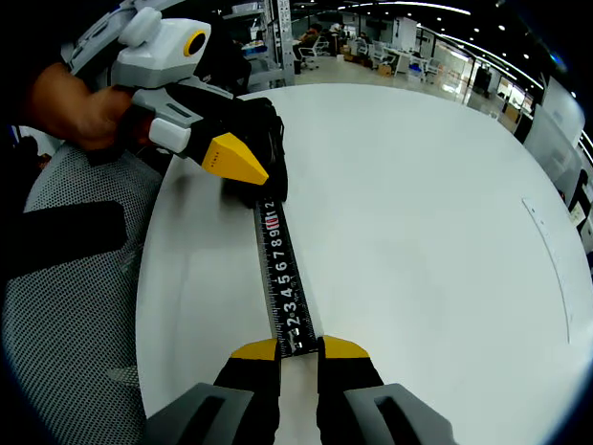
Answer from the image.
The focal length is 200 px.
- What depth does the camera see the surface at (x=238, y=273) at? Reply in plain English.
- The surface at (x=238, y=273) sits 14.9 centimeters from the camera.
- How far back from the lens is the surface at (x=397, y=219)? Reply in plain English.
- The distance from the camera to the surface at (x=397, y=219) is 16.6 centimeters.
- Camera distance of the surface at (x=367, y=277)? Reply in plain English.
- In this image, the depth of the surface at (x=367, y=277) is roughly 14.0 centimeters.
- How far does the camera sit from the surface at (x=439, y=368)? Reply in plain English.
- Relative to the camera, the surface at (x=439, y=368) sits at a depth of 9.2 centimeters.
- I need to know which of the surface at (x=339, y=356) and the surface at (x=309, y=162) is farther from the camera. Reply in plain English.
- Between the surface at (x=339, y=356) and the surface at (x=309, y=162), the object deeper in the scene is the surface at (x=309, y=162).
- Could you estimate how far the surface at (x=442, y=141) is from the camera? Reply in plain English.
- Relative to the camera, the surface at (x=442, y=141) sits at a depth of 24.1 centimeters.
